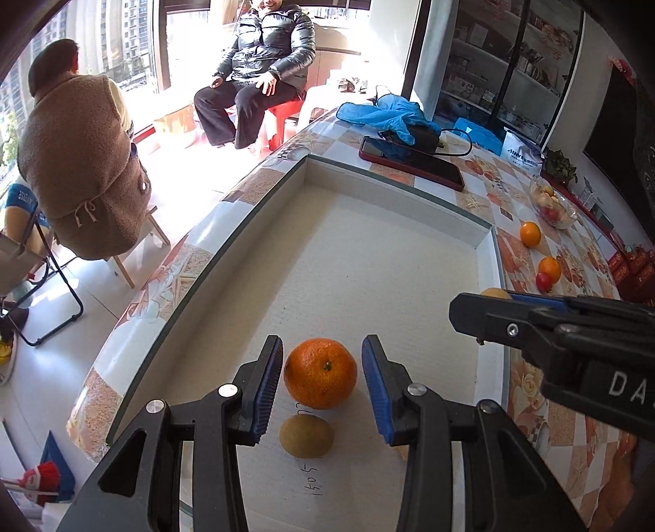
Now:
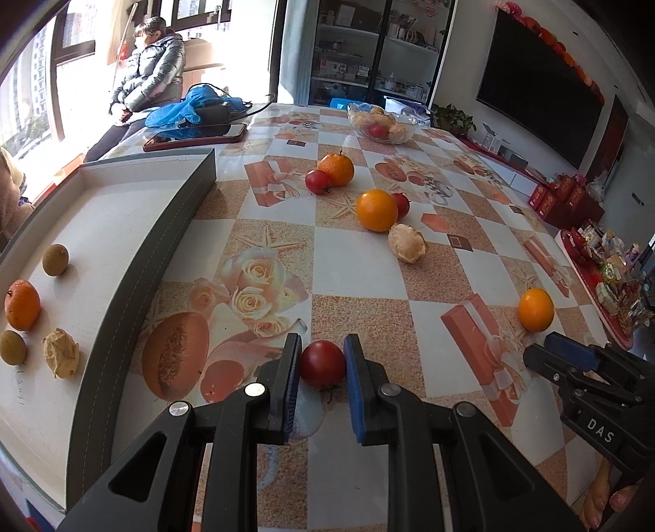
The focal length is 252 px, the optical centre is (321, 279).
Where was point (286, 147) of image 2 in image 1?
[503, 218]
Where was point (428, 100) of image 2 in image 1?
[542, 141]
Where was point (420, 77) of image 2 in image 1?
[538, 116]
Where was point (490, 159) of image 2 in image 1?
[583, 215]
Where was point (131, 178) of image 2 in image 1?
[390, 206]
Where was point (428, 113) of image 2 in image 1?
[542, 157]
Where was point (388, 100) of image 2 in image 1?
[508, 133]
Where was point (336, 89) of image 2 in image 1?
[460, 106]
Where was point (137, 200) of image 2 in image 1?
[414, 246]
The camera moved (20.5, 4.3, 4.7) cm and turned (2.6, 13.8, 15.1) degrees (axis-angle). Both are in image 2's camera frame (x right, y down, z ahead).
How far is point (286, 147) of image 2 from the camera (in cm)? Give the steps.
In image 1: (503, 218)
Lens distortion: too large to triangulate
Depth by eye ~ 29.7 cm
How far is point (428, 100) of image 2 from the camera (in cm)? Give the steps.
In image 1: (542, 141)
Lens distortion: too large to triangulate
Depth by eye ~ 141.7 cm
